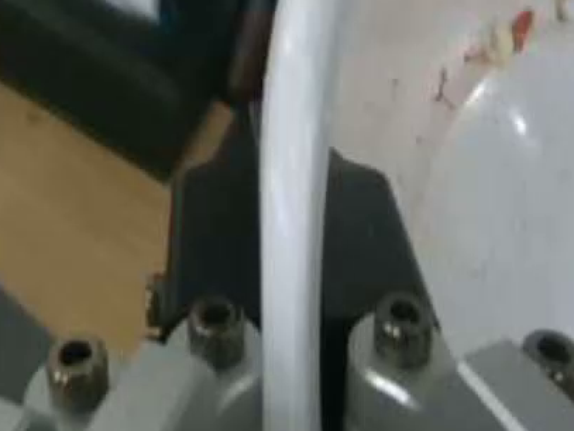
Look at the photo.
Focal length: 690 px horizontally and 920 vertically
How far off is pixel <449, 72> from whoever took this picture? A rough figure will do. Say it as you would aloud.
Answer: Nineteen centimetres.
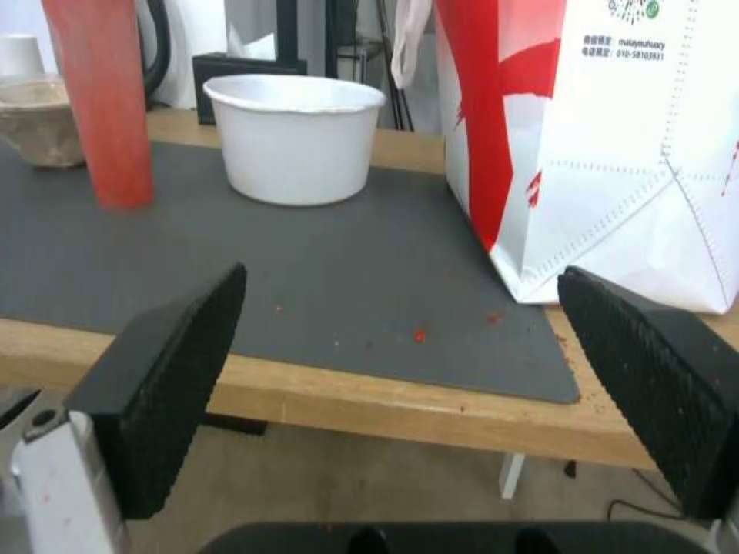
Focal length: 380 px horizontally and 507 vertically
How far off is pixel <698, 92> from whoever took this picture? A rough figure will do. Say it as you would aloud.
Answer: Twenty-seven centimetres.
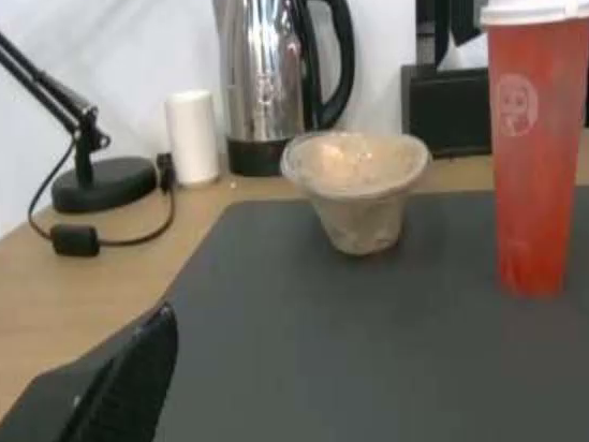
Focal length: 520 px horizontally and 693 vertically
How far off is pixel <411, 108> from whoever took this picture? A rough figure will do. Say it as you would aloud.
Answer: Seventy-seven centimetres.
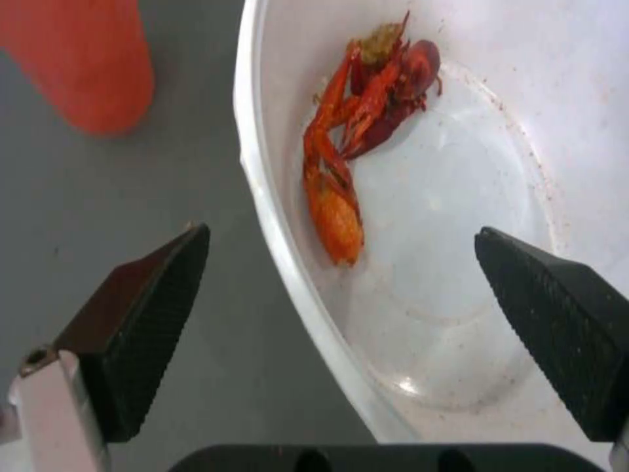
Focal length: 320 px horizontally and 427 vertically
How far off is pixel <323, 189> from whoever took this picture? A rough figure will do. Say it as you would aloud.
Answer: Eighteen centimetres.
